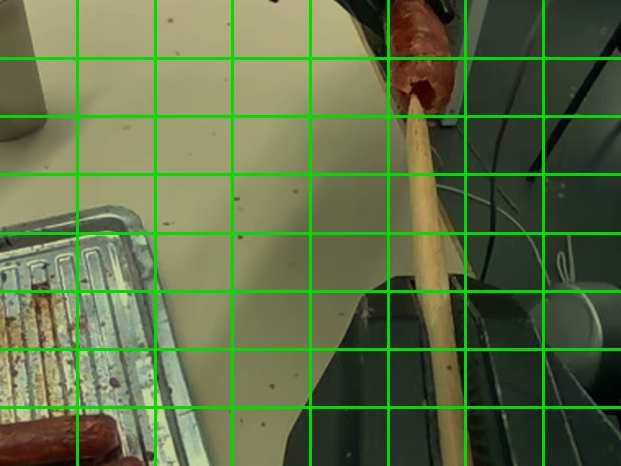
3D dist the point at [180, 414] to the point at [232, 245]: 108 mm.
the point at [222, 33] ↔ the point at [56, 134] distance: 159 mm.
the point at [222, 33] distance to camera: 516 mm.
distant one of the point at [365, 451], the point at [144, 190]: The point at [144, 190].
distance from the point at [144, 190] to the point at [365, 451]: 349 mm.
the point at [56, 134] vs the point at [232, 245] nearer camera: The point at [232, 245].
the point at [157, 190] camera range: 391 mm.
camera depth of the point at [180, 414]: 281 mm.
